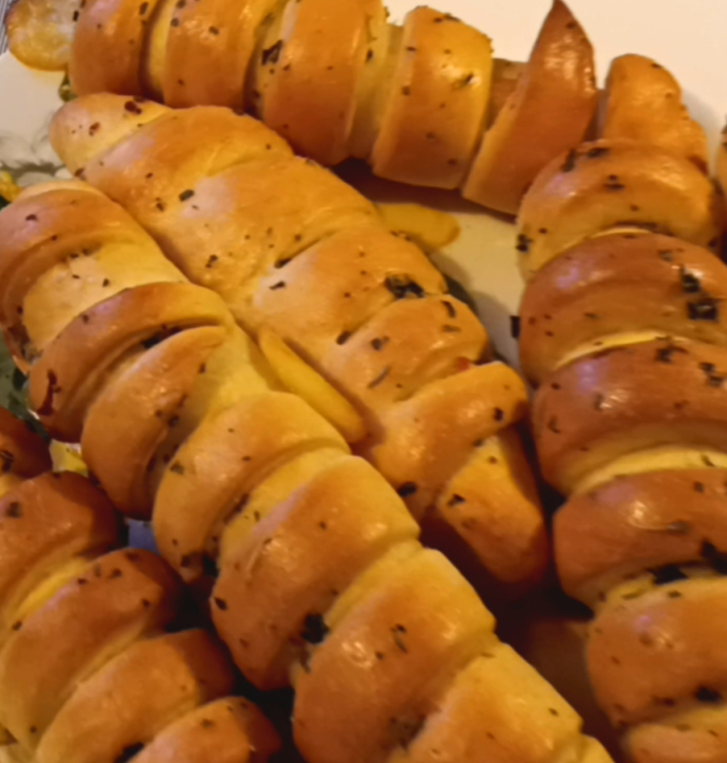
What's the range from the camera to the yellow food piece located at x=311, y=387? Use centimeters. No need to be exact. 31
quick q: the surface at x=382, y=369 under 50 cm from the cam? Yes
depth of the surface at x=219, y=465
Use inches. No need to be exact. 12
